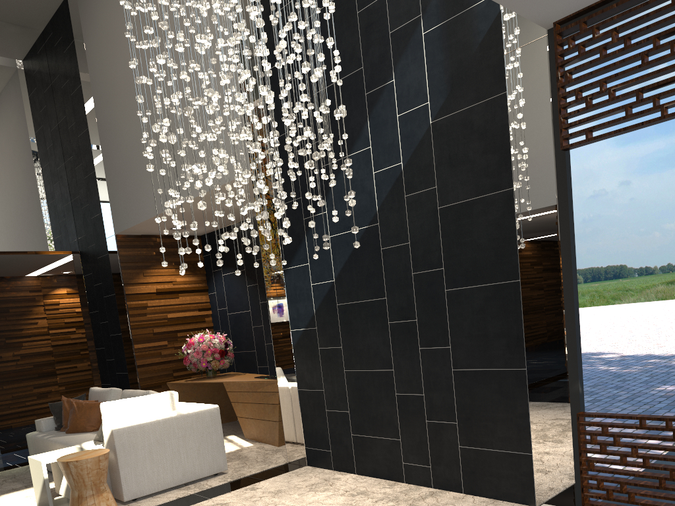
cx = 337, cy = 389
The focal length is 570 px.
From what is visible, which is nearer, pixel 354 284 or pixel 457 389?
pixel 457 389

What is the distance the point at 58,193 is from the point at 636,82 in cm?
805

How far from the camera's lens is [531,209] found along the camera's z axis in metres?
3.41

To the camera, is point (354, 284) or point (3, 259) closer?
point (354, 284)

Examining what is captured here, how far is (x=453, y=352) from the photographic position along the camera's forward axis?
3.99 metres

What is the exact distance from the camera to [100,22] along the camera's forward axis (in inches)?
272

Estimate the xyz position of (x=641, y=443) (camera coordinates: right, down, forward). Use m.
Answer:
(1.70, 0.30, 3.17)

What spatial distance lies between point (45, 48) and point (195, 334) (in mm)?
4661

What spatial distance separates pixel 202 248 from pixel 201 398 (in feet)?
7.45

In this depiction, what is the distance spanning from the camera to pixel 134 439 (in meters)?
4.83

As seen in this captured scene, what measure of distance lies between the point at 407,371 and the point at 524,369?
0.97m

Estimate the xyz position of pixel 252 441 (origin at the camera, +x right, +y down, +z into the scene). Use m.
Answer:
(-1.03, 0.63, 6.88)

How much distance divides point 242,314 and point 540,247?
209 inches

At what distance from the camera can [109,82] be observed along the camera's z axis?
7005mm

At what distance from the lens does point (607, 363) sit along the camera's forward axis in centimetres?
323

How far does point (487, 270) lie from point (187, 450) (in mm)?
3068

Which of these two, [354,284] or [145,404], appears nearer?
[354,284]

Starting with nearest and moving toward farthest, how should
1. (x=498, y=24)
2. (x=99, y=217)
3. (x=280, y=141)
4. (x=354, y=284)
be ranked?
(x=498, y=24) → (x=354, y=284) → (x=280, y=141) → (x=99, y=217)

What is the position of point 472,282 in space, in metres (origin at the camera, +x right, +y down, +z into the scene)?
(0.90, -0.71, 3.78)

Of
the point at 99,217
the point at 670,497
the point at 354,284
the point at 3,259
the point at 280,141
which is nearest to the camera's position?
the point at 670,497

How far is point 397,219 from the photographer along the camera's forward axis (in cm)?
415

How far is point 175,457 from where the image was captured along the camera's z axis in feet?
16.7

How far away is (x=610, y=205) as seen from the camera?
10.1 feet
